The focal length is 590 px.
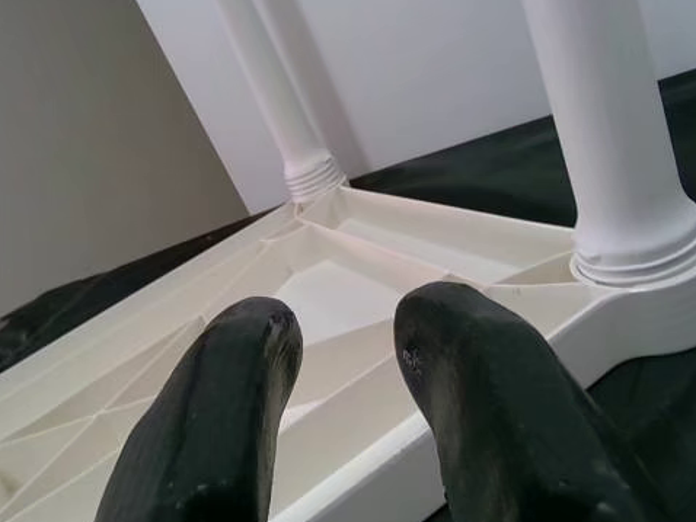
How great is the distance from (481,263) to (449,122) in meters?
0.235

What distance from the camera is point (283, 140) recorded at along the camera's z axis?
454mm

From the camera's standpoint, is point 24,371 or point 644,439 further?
point 24,371

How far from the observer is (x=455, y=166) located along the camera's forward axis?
1.583ft

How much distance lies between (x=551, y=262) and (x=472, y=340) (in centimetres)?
19.2

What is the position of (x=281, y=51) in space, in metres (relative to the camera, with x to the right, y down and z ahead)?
(-0.061, -0.192, 0.536)

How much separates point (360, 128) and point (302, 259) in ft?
0.570

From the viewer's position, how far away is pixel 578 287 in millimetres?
223

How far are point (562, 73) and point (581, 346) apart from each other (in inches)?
3.68

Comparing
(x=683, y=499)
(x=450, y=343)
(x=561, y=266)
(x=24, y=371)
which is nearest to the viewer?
(x=450, y=343)

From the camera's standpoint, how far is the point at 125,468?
63 mm

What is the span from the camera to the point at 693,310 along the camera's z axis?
0.210m

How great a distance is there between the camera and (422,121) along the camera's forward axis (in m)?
0.521

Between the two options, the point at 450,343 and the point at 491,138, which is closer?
the point at 450,343

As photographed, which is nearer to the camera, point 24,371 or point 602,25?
point 602,25

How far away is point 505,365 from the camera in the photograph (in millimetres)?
71

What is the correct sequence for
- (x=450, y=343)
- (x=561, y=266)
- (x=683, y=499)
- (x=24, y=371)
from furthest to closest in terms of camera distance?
1. (x=24, y=371)
2. (x=561, y=266)
3. (x=683, y=499)
4. (x=450, y=343)

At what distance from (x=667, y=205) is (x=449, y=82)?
0.318m

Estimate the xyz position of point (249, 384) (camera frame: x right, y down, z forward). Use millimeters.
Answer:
(-12, 15, 69)

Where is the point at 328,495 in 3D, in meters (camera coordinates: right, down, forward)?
(-0.006, 0.071, 0.179)

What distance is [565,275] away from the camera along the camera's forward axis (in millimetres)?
253

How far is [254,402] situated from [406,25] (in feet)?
1.557

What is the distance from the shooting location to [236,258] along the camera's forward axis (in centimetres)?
43.2
